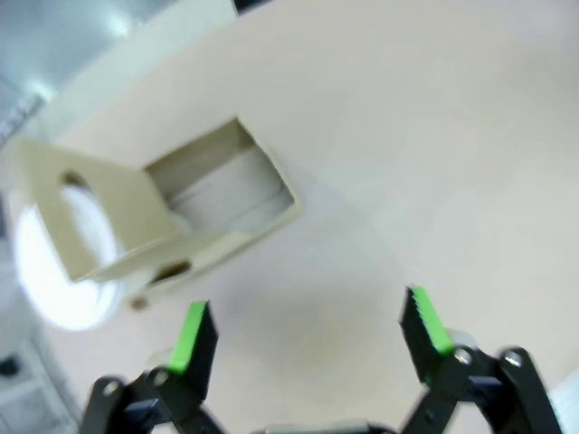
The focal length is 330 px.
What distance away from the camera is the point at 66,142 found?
37.2cm

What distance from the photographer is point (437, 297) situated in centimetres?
30.8

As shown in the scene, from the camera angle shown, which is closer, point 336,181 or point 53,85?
point 336,181

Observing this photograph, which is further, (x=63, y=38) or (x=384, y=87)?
(x=63, y=38)

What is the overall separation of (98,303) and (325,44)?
0.338 metres

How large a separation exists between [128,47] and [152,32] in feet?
0.504

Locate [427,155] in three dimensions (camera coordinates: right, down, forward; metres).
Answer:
(0.143, -0.068, 0.316)

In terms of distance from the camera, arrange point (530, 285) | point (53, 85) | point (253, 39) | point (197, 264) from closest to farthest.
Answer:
point (197, 264)
point (530, 285)
point (253, 39)
point (53, 85)

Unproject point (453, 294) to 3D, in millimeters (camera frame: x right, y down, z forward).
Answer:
(171, 75, 306)

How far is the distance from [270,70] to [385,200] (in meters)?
0.191

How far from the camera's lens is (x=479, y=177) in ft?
1.010

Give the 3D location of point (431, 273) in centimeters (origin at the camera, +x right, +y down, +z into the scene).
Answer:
(14.5, 5.3, 31.0)

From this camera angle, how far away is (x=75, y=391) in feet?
1.149

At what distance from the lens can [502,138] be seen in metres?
0.306

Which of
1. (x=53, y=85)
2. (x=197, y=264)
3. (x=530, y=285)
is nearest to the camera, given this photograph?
(x=197, y=264)

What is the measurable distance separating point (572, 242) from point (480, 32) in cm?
28.3

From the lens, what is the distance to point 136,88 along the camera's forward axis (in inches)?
14.24

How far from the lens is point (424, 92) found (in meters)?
0.319

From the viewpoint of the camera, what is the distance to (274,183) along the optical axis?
0.333 meters

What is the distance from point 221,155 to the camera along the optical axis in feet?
1.030

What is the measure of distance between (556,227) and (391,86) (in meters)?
0.255

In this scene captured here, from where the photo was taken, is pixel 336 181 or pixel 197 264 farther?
pixel 336 181

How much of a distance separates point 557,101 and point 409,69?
0.211 meters
